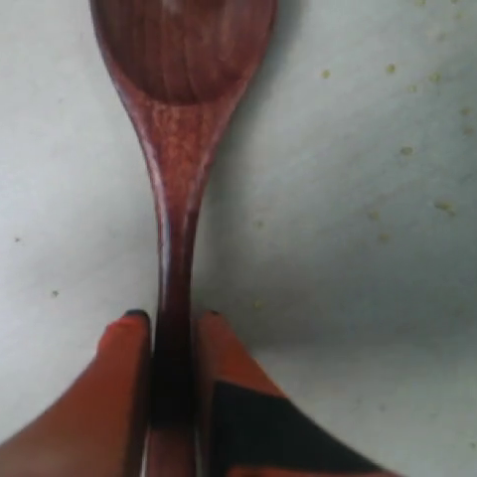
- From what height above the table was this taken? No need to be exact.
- It's 12 centimeters up.
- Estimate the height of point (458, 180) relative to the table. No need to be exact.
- Its height is 0 centimeters.
